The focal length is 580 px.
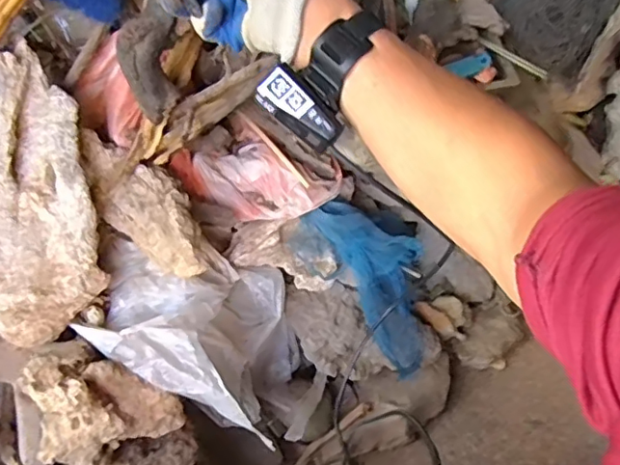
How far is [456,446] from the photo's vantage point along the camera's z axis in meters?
0.768

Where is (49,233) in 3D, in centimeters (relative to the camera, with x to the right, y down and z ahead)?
(-24.4, 0.1, 54.6)

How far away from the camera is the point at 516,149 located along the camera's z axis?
363 mm

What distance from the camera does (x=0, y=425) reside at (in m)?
0.581

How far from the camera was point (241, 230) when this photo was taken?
0.647 meters

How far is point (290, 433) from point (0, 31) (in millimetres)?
515

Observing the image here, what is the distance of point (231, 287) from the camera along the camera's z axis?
0.630 meters

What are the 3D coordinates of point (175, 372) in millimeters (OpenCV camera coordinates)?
(-124, 130, 537)

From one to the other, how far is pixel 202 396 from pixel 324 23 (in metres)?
0.349

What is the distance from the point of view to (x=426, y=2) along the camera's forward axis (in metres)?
0.689

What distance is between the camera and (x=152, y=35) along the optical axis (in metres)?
0.518

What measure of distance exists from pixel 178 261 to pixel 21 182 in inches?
6.56

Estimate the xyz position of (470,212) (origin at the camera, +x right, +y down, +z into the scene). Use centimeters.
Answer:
(10.7, -1.3, 38.6)

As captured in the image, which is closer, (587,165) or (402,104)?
(402,104)

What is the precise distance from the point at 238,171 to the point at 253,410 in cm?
27.1

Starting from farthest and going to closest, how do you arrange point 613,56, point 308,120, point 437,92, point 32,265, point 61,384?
1. point 613,56
2. point 32,265
3. point 61,384
4. point 308,120
5. point 437,92

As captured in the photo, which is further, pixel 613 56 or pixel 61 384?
pixel 613 56

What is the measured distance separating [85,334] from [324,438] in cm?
34.0

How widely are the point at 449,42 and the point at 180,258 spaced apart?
40.8cm

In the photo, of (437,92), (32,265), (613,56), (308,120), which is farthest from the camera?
(613,56)

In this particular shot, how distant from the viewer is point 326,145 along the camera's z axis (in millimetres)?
434

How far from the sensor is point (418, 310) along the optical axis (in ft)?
2.633
